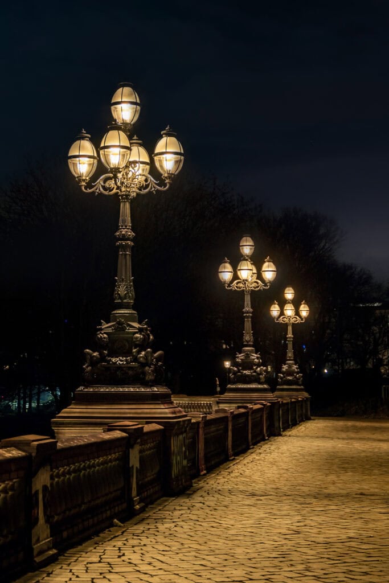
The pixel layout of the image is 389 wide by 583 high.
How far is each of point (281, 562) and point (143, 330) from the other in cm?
674

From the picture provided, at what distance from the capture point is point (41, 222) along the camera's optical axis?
40719 millimetres

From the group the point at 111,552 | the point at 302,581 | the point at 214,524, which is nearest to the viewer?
the point at 302,581

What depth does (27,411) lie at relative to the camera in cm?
7631

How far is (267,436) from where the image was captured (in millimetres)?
28500

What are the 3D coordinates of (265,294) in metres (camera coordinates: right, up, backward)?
(4.51, -0.16, -59.81)

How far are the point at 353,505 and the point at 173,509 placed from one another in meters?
2.42

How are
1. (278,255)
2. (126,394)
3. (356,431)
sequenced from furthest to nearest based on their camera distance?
1. (278,255)
2. (356,431)
3. (126,394)

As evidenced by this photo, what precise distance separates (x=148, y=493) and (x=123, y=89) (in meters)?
7.03

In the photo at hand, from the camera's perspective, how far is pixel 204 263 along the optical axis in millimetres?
50156

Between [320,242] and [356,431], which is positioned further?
[320,242]

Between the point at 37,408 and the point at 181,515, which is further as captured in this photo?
the point at 37,408

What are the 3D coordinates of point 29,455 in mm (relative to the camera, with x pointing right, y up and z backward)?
(-1420, -1408, -8055)

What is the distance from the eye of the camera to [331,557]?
28.2ft

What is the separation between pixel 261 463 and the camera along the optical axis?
1919 cm

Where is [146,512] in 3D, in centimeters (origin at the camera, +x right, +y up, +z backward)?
(-61, -278, -1180)

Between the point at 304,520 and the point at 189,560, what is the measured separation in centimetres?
282

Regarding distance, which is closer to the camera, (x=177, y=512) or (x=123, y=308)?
(x=177, y=512)

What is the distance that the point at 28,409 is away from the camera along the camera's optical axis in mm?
67750

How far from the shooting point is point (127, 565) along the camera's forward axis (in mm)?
8297

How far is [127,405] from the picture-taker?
14211 mm

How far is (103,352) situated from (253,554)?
21.1 ft

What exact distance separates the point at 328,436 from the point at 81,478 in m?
21.4
